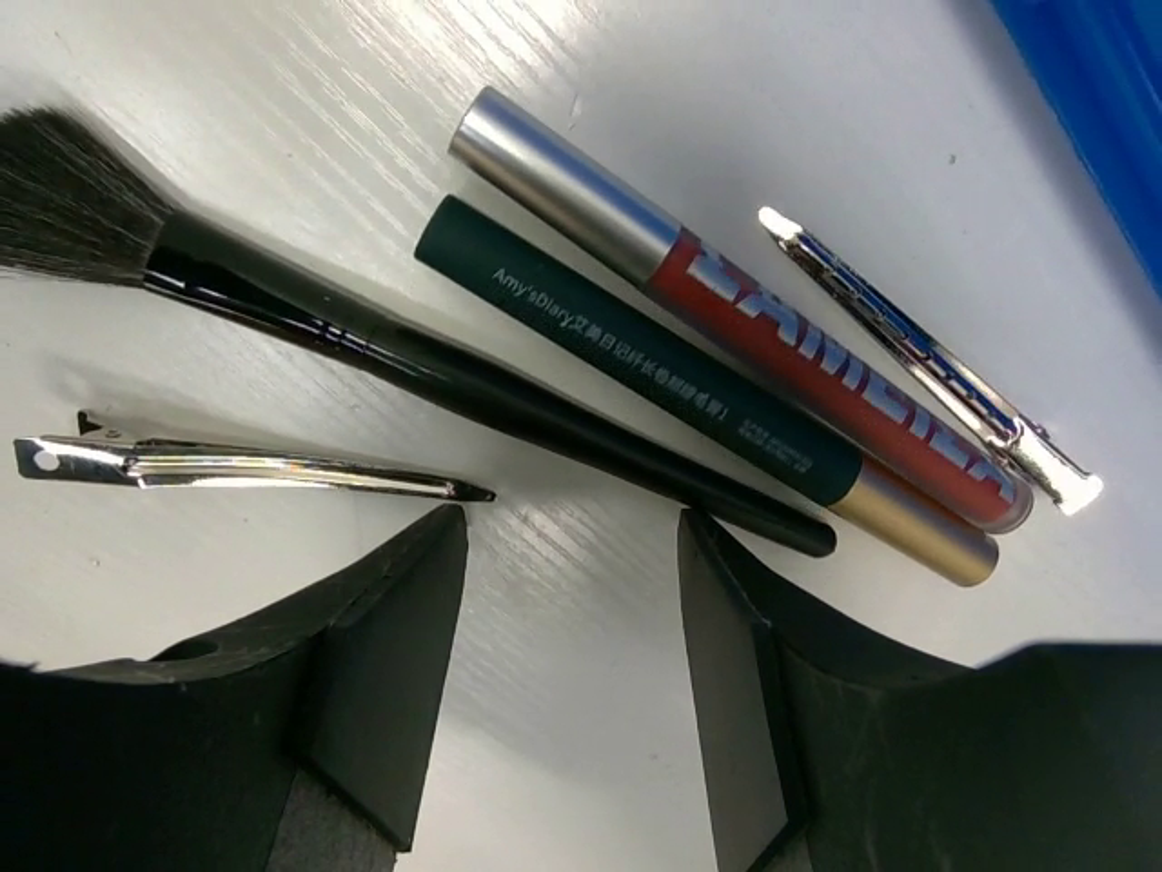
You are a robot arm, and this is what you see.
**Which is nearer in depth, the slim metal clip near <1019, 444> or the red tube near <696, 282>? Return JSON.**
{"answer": "red tube"}

